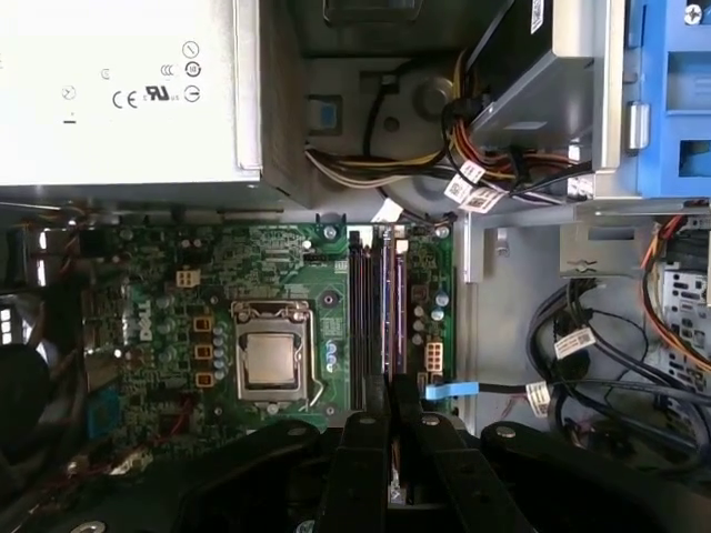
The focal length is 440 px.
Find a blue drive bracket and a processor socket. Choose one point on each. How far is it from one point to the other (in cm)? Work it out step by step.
Blue drive bracket: at (672, 163), depth ≈ 12.9 cm
Processor socket: at (274, 350), depth ≈ 28.5 cm
Offset across the image ≈ 16.9 cm
Depth offset = 28.5 − 12.9 = 15.6 cm
Distance = √(offset across the image² + depth offset²) = √(16.9² + 15.6²) = 23.0 cm
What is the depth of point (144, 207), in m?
0.252
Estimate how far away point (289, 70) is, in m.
0.203
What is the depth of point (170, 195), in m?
0.190
